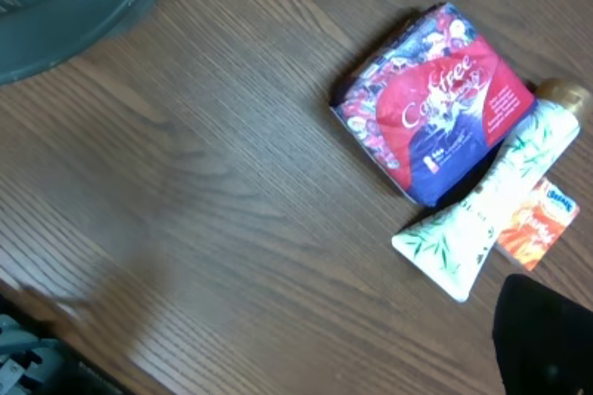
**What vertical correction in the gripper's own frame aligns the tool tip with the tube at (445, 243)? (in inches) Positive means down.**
7.5

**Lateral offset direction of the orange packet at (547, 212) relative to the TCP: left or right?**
right

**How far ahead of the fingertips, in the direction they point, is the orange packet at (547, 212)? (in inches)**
11.0

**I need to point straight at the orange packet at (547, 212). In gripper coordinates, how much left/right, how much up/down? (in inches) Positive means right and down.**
10.9, 7.1

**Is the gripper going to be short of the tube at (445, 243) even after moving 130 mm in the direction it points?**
yes

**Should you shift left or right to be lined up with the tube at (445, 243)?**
right

